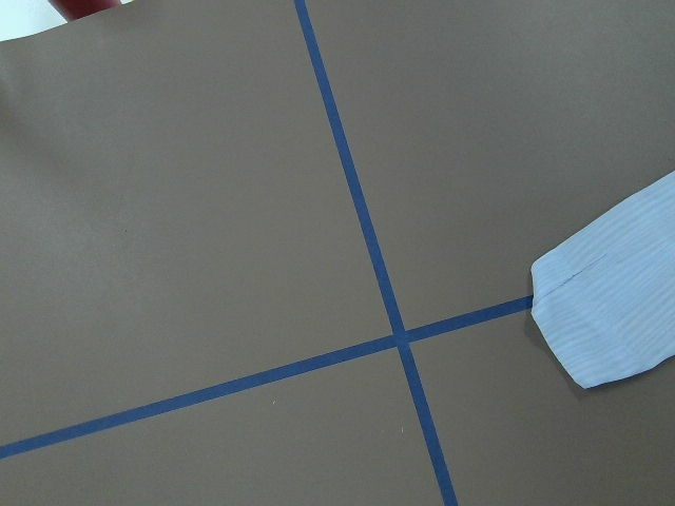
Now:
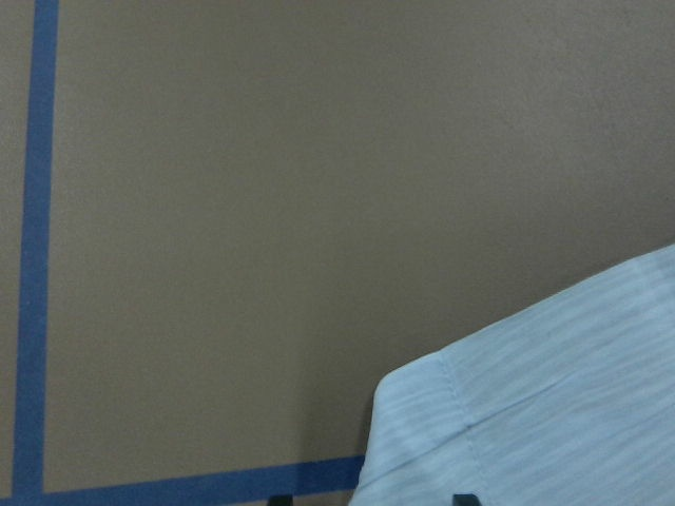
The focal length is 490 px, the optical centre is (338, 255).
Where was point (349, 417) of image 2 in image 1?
[522, 282]
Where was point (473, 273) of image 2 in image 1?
[562, 214]
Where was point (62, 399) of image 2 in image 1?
[402, 294]
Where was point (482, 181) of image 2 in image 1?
[558, 173]
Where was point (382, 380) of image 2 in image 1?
[533, 263]
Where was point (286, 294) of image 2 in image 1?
[482, 237]
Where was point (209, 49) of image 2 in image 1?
[418, 135]
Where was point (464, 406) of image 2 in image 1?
[570, 268]
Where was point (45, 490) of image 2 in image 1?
[406, 329]
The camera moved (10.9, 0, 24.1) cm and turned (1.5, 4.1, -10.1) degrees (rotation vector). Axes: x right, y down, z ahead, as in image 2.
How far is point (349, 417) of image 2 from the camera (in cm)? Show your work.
Match in image 1: (522, 282)
Lens distortion: small
Corrected for the turn = (522, 282) rotated by (-1.5, -4.1, 10.1) degrees = (475, 322)
Disparity in x = 475 − 349 = 126 px
Pixels from centre = 475 − 338 = 137 px
Depth = (focal length × move right − pixels from centre × move ahead) ÷ disparity = (490 × 10.9 − 137 × 24.1) ÷ 126 = (5341 − 3301.7) ÷ 126 = 2039.3 ÷ 126 = 16.2 cm
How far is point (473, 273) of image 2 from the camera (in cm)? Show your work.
Match in image 1: (562, 214)
Lens distortion: small
Corrected for the turn = (562, 214) rotated by (-1.5, -4.1, 10.1) degrees = (523, 264)
Disparity in x = 523 − 473 = 50 px
Pixels from centre = 523 − 338 = 185 px
Depth = (focal length × move right − pixels from centre × move ahead) ÷ disparity = (490 × 10.9 − 185 × 24.1) ÷ 50 = (5341 − 4458.5) ÷ 50 = 882.5 ÷ 50 = 17.6 cm
